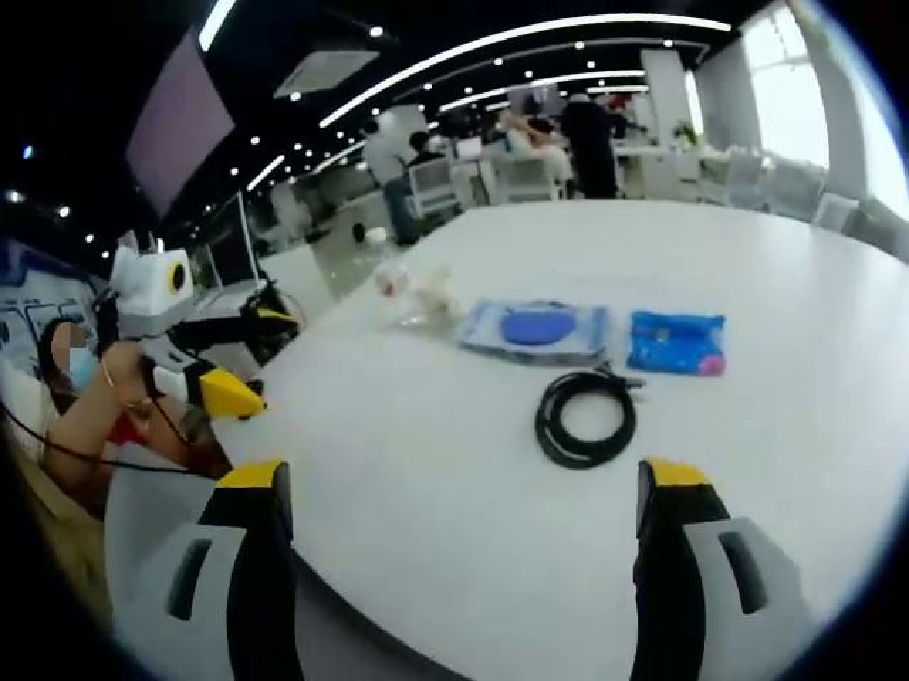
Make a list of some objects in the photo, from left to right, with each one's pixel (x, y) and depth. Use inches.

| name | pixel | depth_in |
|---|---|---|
| computer monitor | [227, 240] | 24.2 |
| white office chair | [435, 190] | 107.1 |
| clear plastic bag | [448, 324] | 19.0 |
| computer monitor | [469, 149] | 123.3 |
| white office chair | [519, 180] | 93.3 |
| blue white wipes pack | [543, 332] | 15.5 |
| computer monitor | [543, 101] | 95.1 |
| coiled black cable | [567, 451] | 9.9 |
| blue tissue pack | [672, 344] | 11.7 |

